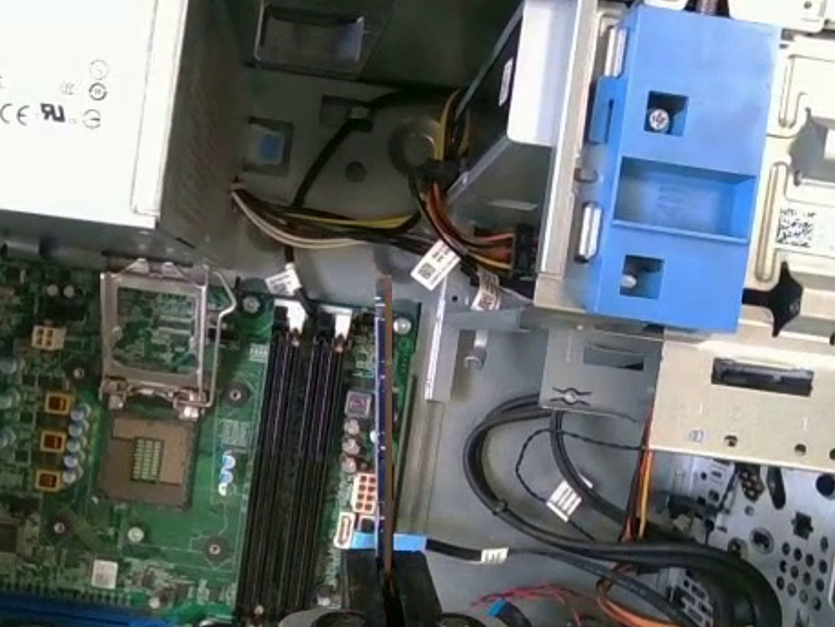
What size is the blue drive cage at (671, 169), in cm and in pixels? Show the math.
Physical size ≈ 8.2 cm
Endpoints: (649, 321), (695, 13)
Size in the image = sqrt((695 - 649)^2 + (321 - 13)^2) = 311 px
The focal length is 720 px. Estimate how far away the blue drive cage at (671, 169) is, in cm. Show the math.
Distance from the camera = focal length * physical size / size in the image = 720 * 8.2 / 311 = 19.0 cm
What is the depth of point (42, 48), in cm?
19.6
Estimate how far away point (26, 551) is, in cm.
34.5
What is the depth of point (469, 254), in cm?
31.3
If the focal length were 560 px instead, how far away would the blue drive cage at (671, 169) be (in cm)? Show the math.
Distance from the camera = focal length * physical size / size in the image = 560 * 8.2 / 311 = 14.8 cm
